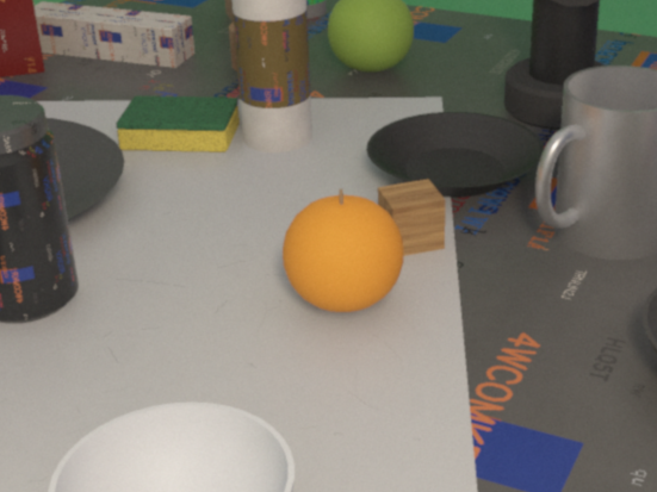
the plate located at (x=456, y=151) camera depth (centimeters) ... 95.6
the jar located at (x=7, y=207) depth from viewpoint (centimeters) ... 71.6
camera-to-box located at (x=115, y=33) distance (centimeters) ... 116.2
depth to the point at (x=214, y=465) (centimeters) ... 60.8
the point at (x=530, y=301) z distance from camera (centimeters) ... 76.4
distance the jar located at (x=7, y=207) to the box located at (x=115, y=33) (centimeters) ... 48.5
